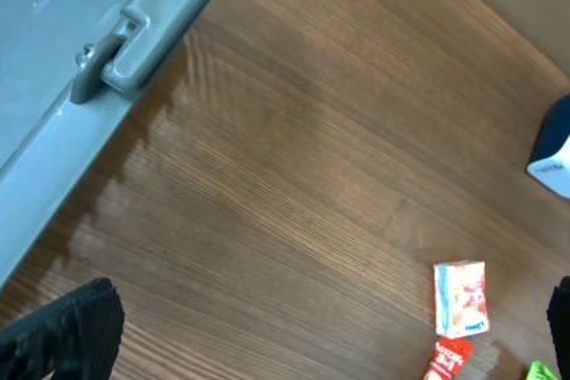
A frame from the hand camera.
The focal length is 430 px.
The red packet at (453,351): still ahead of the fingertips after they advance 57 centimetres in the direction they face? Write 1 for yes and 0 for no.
0
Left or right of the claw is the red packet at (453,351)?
It's right for the red packet at (453,351).
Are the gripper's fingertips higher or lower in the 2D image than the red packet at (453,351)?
The gripper's fingertips are higher in the 2D image.
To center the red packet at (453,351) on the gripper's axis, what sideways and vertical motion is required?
The gripper should go 12.0 centimetres to the right and 31.4 centimetres down.
